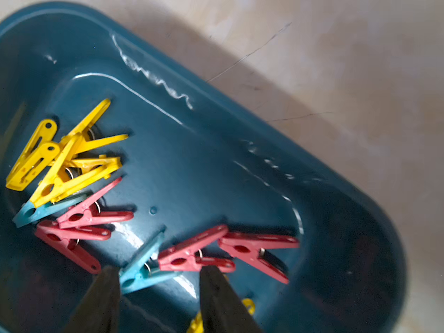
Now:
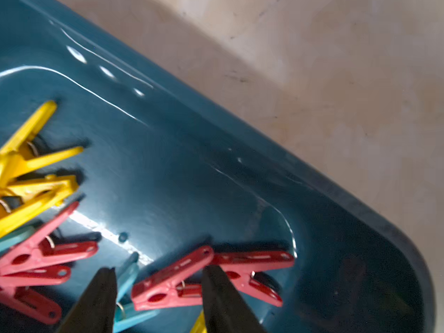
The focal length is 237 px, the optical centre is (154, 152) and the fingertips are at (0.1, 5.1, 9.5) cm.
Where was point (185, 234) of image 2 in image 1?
[204, 213]
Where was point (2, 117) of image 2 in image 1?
[71, 110]
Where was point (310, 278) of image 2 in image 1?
[314, 261]
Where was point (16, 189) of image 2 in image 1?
[78, 162]
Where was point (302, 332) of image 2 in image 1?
[308, 314]
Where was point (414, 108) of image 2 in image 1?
[414, 117]
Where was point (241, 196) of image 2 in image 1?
[255, 186]
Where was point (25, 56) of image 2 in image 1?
[92, 65]
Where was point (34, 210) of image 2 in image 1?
[90, 176]
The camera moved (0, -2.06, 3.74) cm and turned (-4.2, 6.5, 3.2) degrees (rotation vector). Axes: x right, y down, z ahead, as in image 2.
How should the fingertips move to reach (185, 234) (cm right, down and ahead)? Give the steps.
Match in image 1: (204, 213)
Lens distortion: small
With the camera's turn undone = (204, 213) rotated by (4.2, -6.5, -3.2) degrees = (179, 192)
Disparity in y = 192 − 234 = -42 px
Pixels from centre = 192 − 152 = 40 px
Depth = (focal length × move down − pixels from centre × move ahead) ÷ disparity = (237 × (-2.06) − 40 × 3.74) ÷ (-42) = (-488.22 − 149.6) ÷ (-42) = -637.82 ÷ (-42) = 15.2 cm
Right of the camera ≈ 1.9 cm
Down from the camera ≈ 4.9 cm
From the fingertips = (right, down, depth) − fingertips = (1.9, 4.9, 15.2) − (0.1, 5.1, 9.5) = (1.8, -0.2, 5.7) cm
Between the fingers? no
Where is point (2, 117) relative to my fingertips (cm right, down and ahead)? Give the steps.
Match in image 1: (71, 110)
Lens distortion: small
With the camera's turn undone = (71, 110) rotated by (4.2, -6.5, -3.2) degrees = (35, 95)
Disparity in x = 35 − 2 = 33 px
Pixels from centre = 35 − 154 = -119 px
Depth = (focal length × move right − pixels from centre × move ahead) ÷ disparity = (237 × 0 − (-119) × 3.74) ÷ 33 = (0 − (-445.06)) ÷ 33 = 445.06 ÷ 33 = 13.5 cm
Right of the camera ≈ -8.7 cm
Down from the camera ≈ -1.8 cm
From the fingertips = (right, down, depth) − fingertips = (-8.7, -1.8, 13.5) − (0.1, 5.1, 9.5) = (-8.8, -6.9, 4.0) cm
Between the fingers? no
